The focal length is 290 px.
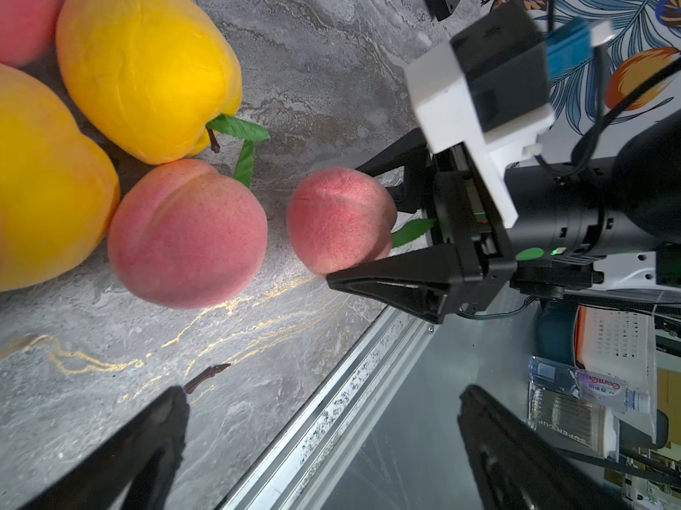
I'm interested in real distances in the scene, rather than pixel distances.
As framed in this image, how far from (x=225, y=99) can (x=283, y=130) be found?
0.320 ft

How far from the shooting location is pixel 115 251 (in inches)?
4.76

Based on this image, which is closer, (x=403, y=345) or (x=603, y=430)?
(x=403, y=345)

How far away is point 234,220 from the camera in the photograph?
0.456 feet

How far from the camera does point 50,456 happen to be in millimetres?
150

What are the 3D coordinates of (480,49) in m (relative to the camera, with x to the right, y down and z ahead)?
(0.057, -0.078, 0.116)

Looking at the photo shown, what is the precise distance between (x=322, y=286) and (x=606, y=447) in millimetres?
743

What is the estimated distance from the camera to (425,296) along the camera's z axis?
184mm

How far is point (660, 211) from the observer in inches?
5.81

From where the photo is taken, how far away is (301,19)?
24.0 centimetres

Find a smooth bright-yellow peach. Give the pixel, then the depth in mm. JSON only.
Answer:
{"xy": [149, 75], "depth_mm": 114}

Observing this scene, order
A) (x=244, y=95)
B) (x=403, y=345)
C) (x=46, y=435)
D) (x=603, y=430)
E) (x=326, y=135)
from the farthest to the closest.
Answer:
1. (x=603, y=430)
2. (x=403, y=345)
3. (x=326, y=135)
4. (x=244, y=95)
5. (x=46, y=435)

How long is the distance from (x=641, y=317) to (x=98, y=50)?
85.9 centimetres

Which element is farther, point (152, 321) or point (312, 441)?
point (312, 441)

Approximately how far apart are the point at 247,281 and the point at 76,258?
73 millimetres

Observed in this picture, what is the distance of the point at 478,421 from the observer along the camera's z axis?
90 mm

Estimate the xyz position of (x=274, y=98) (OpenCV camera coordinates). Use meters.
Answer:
(-0.054, -0.121, 0.227)

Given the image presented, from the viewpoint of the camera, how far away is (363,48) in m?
0.292
